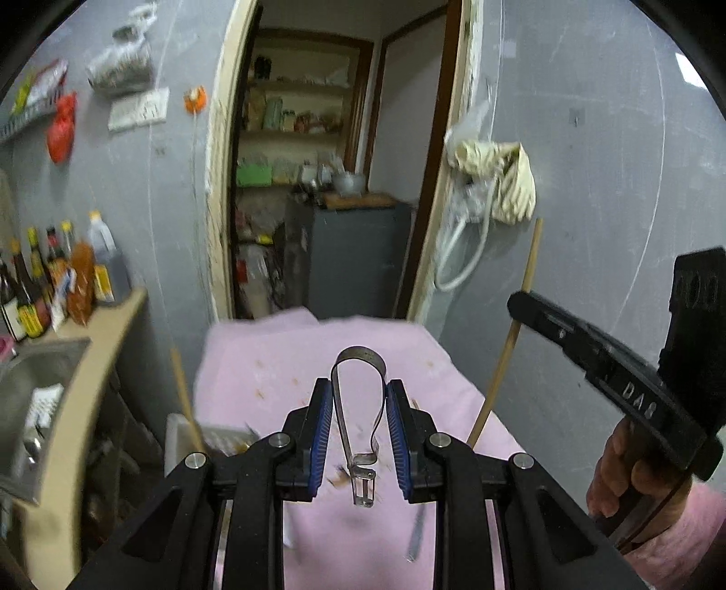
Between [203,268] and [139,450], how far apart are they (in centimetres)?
81.2

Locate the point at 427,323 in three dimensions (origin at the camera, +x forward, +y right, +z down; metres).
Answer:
(1.113, 0.277, 0.027)

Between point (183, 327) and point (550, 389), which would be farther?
point (183, 327)

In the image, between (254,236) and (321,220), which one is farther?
(254,236)

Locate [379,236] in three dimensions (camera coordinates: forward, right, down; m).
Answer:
(1.253, 0.093, -0.369)

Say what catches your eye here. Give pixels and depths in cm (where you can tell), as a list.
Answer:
- counter (90, 363)
- pink floral cloth (295, 385): 44.6 cm
- steel sink (27, 385)
- hose (490, 190): 68.5 cm
- chopstick (183, 400)
- white perforated utensil basket (218, 437): 20.8 cm

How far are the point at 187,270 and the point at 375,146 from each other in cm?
148.1

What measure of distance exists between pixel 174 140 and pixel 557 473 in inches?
55.20

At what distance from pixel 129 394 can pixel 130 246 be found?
1.848 feet

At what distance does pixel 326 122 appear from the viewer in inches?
65.08

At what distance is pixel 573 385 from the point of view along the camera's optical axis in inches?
22.89

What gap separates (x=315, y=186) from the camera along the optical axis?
53.29 inches

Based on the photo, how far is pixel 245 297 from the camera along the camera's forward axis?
1.658 meters

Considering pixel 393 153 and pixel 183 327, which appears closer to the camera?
pixel 183 327

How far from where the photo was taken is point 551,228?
0.615 m

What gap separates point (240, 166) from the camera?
1493mm

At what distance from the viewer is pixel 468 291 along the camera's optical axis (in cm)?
97.4

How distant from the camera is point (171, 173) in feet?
1.683
